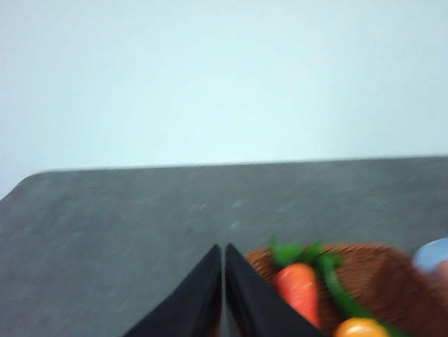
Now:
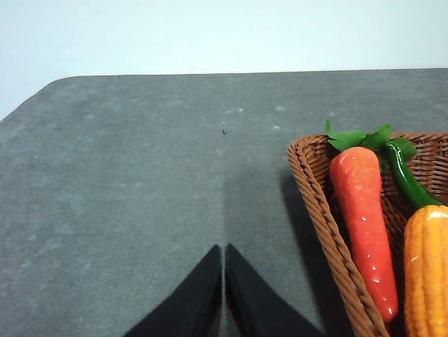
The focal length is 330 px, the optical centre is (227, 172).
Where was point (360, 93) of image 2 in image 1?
[305, 187]
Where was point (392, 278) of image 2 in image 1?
out of view
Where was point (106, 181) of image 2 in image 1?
[81, 292]
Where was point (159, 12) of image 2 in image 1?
[130, 118]
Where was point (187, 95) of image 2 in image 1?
[155, 191]
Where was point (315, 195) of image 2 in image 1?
hidden
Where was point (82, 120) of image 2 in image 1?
[56, 223]
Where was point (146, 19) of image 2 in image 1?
[118, 123]
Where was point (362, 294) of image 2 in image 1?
out of view
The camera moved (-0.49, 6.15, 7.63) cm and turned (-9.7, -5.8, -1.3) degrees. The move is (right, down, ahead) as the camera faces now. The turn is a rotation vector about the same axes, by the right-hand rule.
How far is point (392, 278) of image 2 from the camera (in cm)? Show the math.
Same point in image 1: out of view, so can't triangulate
Depth by eye: about 22.2 cm
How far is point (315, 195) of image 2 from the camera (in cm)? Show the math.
Same point in image 1: hidden, so can't triangulate
Depth by eye: about 24.3 cm
